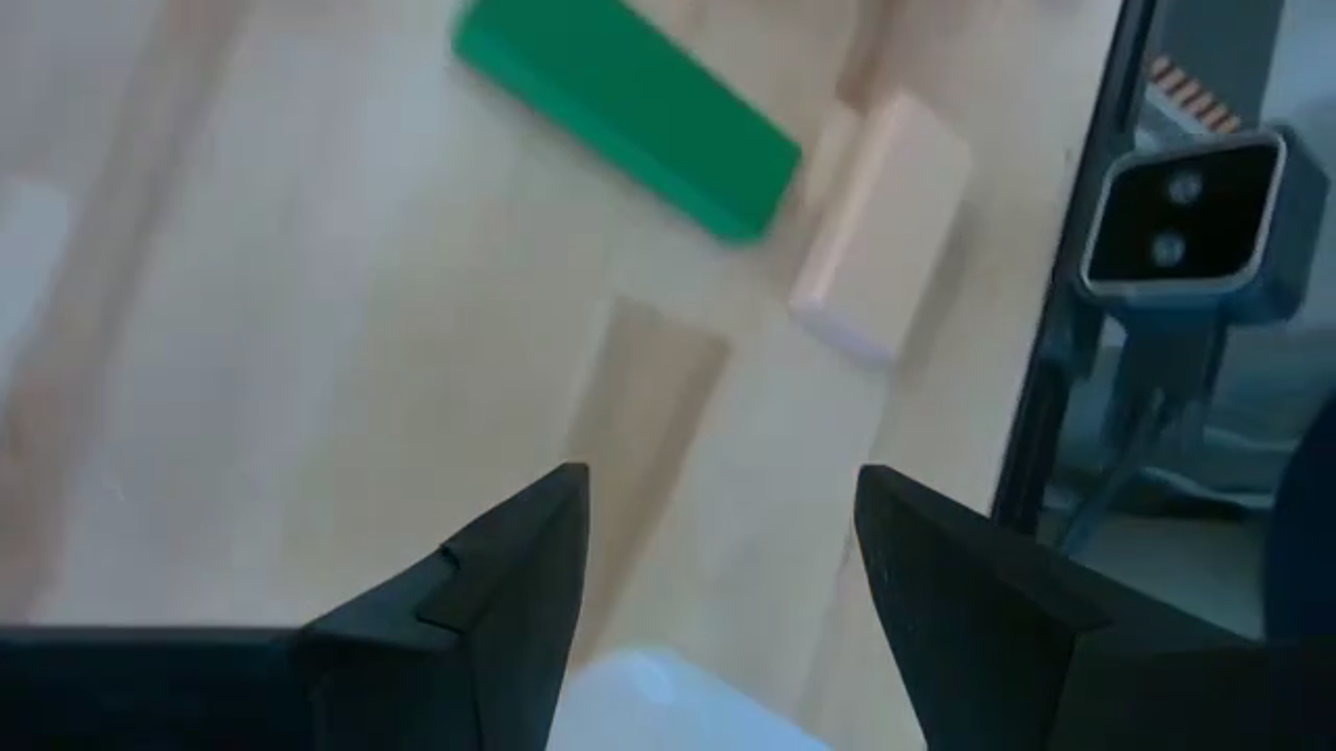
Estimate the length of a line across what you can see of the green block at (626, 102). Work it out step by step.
Real size ≈ 2.8 cm
Edge pixels: (593, 150), (670, 41)
Size in the image = √((670 - 593)² + (150 - 41)²) = 133 px
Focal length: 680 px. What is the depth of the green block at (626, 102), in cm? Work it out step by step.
Depth = focal length · real size / size in the image = 680 · 2.8 / 133 = 14.3 cm
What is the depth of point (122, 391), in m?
0.116
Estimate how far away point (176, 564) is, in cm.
12.0
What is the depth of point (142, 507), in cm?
11.8
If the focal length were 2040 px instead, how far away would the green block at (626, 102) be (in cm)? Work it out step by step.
Depth = focal length · real size / size in the image = 2040 · 2.8 / 133 = 42.9 cm
